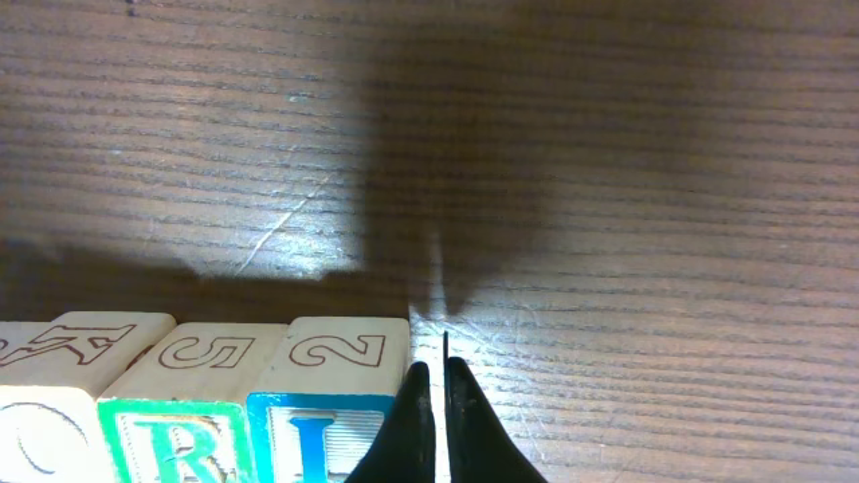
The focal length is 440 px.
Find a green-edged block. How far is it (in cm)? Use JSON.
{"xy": [175, 440], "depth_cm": 8.8}
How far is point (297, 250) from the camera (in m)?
0.106
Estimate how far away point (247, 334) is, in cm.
10.8
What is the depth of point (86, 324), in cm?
10.7
